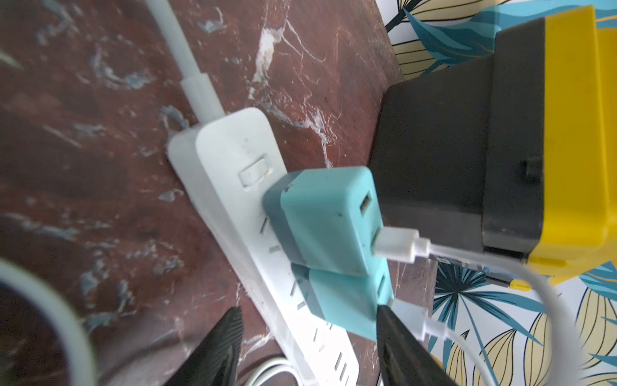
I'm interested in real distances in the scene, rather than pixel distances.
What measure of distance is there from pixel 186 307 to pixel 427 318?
0.374ft

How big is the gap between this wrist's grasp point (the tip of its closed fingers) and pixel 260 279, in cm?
2.8

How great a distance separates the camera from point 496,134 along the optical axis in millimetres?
160

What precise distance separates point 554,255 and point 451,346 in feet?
1.84

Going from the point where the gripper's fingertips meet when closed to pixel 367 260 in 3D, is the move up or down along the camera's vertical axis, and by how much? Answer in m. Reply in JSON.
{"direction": "up", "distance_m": 0.025}

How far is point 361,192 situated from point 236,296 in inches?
3.70

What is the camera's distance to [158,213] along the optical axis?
9.4 cm

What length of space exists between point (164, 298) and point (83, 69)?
0.293 ft

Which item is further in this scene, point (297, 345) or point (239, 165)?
point (297, 345)

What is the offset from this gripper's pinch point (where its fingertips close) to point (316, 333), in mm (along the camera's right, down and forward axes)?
(5, 34, 44)

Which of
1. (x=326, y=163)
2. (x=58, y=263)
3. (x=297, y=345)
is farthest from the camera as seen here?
(x=326, y=163)

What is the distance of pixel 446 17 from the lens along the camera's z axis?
0.895 feet

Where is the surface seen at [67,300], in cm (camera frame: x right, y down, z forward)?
(-8.4, 3.5, 7.5)

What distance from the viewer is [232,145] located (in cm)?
9.0

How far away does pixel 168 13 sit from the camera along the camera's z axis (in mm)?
93

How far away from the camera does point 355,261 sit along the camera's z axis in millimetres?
87

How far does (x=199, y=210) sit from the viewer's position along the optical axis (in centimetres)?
10.4

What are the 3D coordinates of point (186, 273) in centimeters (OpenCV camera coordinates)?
(-5.8, 3.7, 10.4)

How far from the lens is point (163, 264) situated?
0.10 m

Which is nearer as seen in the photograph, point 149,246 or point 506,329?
point 149,246

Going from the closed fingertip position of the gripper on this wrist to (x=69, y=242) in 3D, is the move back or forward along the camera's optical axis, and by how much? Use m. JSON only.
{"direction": "back", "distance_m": 0.020}

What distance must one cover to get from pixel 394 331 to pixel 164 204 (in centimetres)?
10.5

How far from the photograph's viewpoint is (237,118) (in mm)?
92

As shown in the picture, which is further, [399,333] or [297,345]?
[297,345]

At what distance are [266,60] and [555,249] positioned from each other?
220mm

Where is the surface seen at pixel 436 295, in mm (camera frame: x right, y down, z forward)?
(368, 276, 616)

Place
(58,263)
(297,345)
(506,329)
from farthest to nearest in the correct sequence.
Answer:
(506,329) → (297,345) → (58,263)
